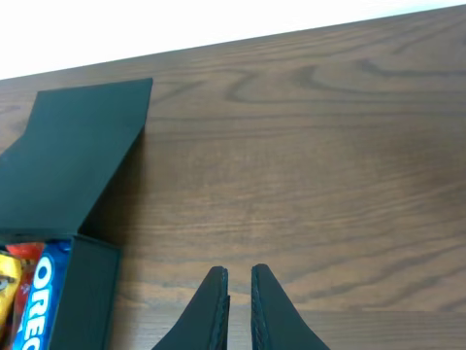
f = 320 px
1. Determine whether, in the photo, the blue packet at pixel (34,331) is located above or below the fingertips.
below
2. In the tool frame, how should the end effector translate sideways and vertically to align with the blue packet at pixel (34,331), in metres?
0.18 metres to the left / 0.17 metres down
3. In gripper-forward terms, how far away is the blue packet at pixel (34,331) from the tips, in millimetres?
118 millimetres
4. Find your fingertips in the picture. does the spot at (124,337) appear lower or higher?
lower
